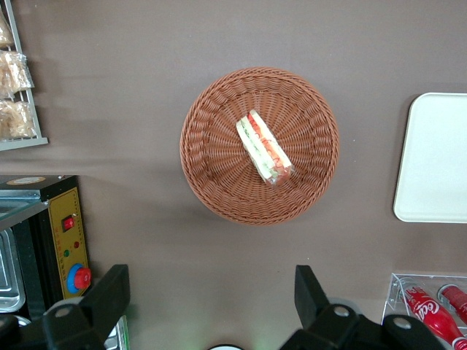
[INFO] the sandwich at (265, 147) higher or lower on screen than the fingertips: higher
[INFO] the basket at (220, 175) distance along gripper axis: 16.4 inches
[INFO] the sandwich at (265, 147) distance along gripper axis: 12.7 inches
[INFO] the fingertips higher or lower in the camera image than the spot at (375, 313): higher
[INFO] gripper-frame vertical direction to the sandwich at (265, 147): up
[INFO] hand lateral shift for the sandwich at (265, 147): 2.5 inches to the right
